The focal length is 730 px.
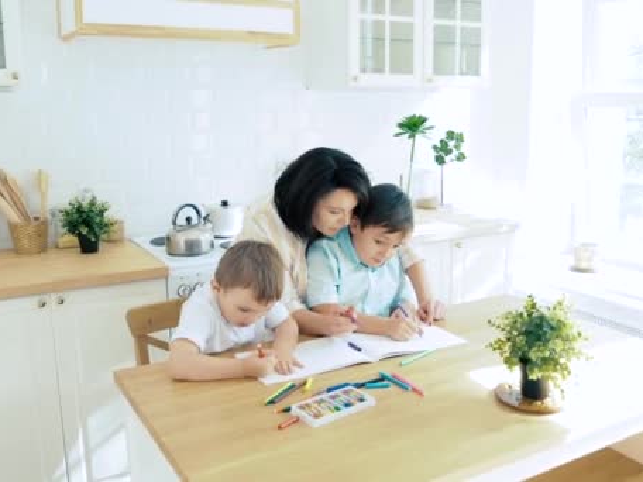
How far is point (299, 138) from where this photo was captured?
150 inches

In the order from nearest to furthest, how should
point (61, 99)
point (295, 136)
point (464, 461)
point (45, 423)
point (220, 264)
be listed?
1. point (464, 461)
2. point (220, 264)
3. point (45, 423)
4. point (61, 99)
5. point (295, 136)

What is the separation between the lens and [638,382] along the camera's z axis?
173cm

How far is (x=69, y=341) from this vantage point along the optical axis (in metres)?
2.72

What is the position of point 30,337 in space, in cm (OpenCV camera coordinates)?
(-104, 35, 265)

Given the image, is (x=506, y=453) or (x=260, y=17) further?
(x=260, y=17)

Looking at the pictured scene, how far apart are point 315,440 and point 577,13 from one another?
3517mm

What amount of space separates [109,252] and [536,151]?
2.46m

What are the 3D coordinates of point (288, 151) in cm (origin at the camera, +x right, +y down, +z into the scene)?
(-17, -47, 380)

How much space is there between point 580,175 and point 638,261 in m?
0.63

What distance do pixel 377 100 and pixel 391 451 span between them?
2915 mm

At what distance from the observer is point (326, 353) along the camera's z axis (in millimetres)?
1909

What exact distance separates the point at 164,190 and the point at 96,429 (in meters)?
1.17

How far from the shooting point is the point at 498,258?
3.86m

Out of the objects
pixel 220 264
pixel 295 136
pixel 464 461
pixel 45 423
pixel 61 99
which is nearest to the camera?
pixel 464 461

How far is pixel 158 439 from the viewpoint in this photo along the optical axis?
1.46 meters

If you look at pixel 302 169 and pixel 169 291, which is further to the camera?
pixel 169 291

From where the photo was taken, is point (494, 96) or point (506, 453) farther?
point (494, 96)

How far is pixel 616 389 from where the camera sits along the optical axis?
5.54 feet

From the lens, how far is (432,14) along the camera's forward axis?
3653 mm

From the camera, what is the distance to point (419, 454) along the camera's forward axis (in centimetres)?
137

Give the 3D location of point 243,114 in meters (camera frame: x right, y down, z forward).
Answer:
(-0.39, -0.63, 3.64)

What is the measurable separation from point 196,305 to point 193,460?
586 millimetres
